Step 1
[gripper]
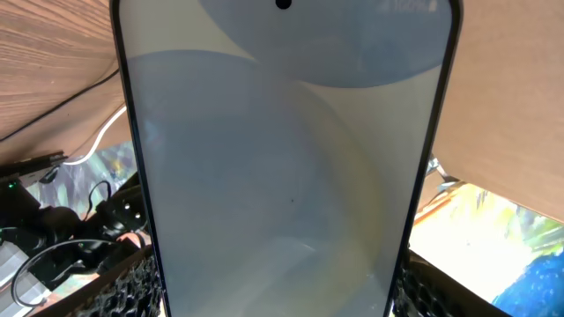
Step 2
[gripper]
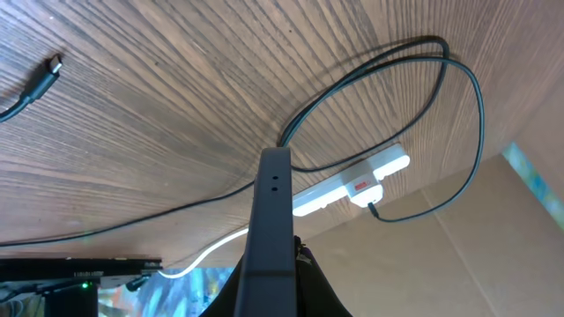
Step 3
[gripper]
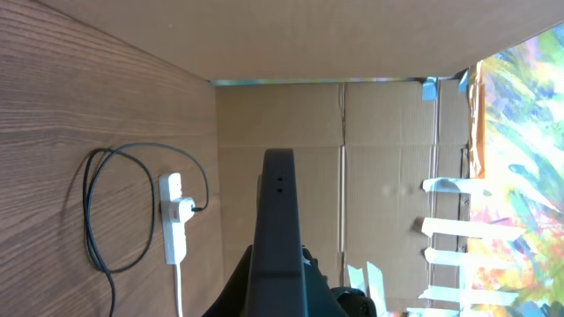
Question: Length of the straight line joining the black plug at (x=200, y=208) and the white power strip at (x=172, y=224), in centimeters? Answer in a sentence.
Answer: The actual distance between the black plug at (x=200, y=208) and the white power strip at (x=172, y=224) is close to 6.9 cm.

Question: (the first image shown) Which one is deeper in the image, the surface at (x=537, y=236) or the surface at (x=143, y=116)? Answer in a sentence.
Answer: Between the surface at (x=143, y=116) and the surface at (x=537, y=236), the one lying at greater depth is the surface at (x=537, y=236).

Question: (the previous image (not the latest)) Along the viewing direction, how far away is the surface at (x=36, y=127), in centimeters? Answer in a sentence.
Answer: The depth at the surface at (x=36, y=127) is 19.5 cm.

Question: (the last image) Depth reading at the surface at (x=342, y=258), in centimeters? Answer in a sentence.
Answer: From where the picture was taken, the surface at (x=342, y=258) is about 100.2 cm away.

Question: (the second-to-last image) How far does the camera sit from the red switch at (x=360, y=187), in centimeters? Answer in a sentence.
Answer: The camera is separated from the red switch at (x=360, y=187) by 42.4 cm.

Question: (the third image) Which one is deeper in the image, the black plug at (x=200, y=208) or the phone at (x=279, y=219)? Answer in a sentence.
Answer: Of the two, the phone at (x=279, y=219) and the black plug at (x=200, y=208), the farther is the black plug.

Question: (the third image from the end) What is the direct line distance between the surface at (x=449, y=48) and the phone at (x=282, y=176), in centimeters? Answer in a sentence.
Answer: As the crow flies, the surface at (x=449, y=48) to the phone at (x=282, y=176) is 5.0 cm.

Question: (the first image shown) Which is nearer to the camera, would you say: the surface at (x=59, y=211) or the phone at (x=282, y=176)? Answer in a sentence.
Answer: Between the phone at (x=282, y=176) and the surface at (x=59, y=211), the nearer to the camera turns out to be the phone at (x=282, y=176).

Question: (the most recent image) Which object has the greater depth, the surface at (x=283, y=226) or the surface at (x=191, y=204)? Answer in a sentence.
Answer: Out of the surface at (x=283, y=226) and the surface at (x=191, y=204), the one further from the camera is the surface at (x=191, y=204).

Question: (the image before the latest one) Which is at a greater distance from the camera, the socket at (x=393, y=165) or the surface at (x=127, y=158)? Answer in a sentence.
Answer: Of the pair the socket at (x=393, y=165) and the surface at (x=127, y=158), the one farther out is the socket at (x=393, y=165).

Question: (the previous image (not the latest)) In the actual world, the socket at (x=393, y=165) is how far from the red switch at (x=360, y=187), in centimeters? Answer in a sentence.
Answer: The real-world distance between the socket at (x=393, y=165) and the red switch at (x=360, y=187) is approximately 6.6 cm.

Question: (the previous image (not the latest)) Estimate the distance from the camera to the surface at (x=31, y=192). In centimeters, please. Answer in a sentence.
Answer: The camera sees the surface at (x=31, y=192) at a depth of 25.2 cm.

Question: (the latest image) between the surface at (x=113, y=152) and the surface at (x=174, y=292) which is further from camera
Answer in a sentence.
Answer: Depth comparison of the surface at (x=113, y=152) and the surface at (x=174, y=292): the farther is the surface at (x=174, y=292).

